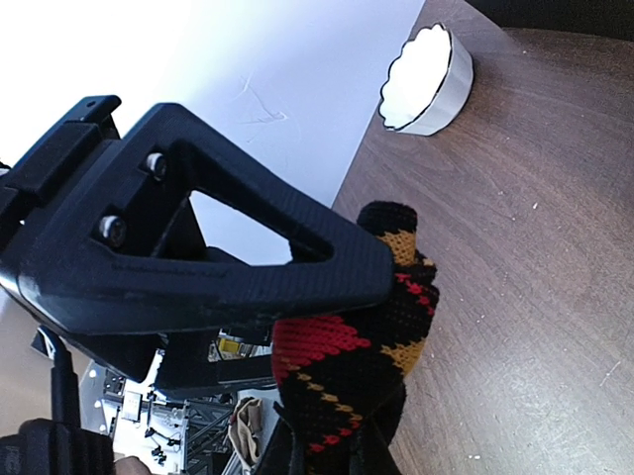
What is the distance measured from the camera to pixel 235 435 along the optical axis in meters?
0.606

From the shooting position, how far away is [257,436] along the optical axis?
2.019 feet

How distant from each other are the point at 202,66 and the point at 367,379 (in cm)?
55.9

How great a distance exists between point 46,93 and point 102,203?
0.627m

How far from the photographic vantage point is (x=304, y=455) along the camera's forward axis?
63 mm

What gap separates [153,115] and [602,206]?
0.239 metres

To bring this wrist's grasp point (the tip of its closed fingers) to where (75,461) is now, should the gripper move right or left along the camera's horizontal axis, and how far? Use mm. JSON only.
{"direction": "left", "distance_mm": 68}

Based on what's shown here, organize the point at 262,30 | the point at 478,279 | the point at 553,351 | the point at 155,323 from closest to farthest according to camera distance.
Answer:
the point at 155,323 → the point at 553,351 → the point at 478,279 → the point at 262,30

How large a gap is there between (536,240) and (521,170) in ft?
0.202

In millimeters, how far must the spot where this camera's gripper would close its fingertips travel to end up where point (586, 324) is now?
172

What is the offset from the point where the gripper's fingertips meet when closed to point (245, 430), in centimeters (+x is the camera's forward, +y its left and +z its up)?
(52.0, 16.3, -35.7)

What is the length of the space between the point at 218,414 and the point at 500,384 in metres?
3.444

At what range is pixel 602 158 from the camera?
0.164 meters

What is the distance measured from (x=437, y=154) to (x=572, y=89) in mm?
170

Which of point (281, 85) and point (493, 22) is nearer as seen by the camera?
point (493, 22)

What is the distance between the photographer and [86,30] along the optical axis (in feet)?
1.293

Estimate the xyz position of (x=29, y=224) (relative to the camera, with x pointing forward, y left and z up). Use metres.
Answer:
(0.055, 0.066, 0.003)

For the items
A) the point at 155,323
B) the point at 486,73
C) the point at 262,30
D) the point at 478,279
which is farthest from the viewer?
the point at 262,30

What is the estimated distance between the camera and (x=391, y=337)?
0.073 m

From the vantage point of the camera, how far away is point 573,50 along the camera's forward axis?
18.9 cm

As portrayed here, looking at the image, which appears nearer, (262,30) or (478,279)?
(478,279)

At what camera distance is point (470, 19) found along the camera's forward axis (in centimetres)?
32.3

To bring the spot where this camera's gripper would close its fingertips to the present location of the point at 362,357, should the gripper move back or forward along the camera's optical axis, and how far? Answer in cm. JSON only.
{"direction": "back", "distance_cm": 2.2}

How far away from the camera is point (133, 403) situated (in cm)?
283.2

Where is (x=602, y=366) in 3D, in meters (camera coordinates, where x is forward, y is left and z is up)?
(0.136, -0.163, -0.076)

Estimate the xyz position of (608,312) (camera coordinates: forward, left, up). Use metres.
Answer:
(0.143, -0.168, -0.045)

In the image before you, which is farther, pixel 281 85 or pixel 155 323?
pixel 281 85
